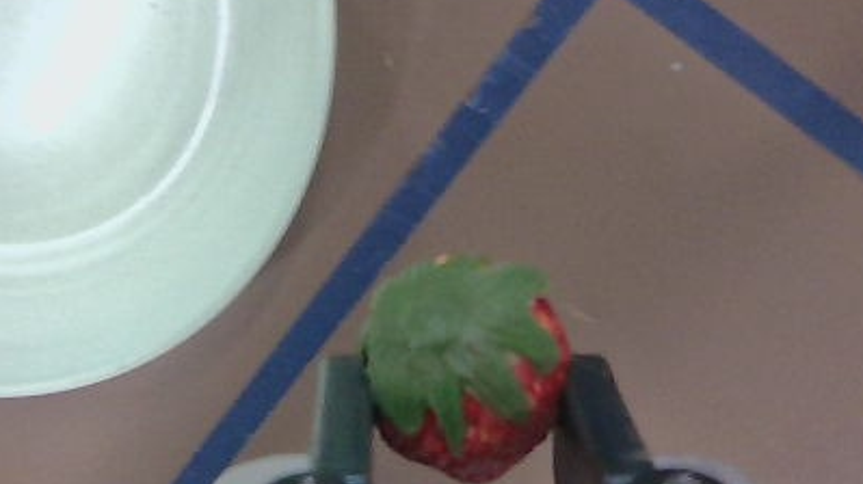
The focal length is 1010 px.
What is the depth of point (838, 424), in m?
0.258
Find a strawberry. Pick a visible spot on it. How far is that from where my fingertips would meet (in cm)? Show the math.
Where the fingertips would meet: pixel (466, 418), depth ≈ 15.9 cm
Strawberry: pixel (466, 346), depth ≈ 14.0 cm
Ahead = object depth - fingertip depth = 14.0 - 15.9 = -1.9 cm
Right of the fingertips ≈ -0.1 cm
Down from the fingertips ≈ -1.5 cm
Distance = √(ahead² + right² + down²) = √((-1.9)² + (-0.1)² + (-1.5)²) = 2.4 cm
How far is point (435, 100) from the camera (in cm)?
24.3
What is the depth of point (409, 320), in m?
0.144
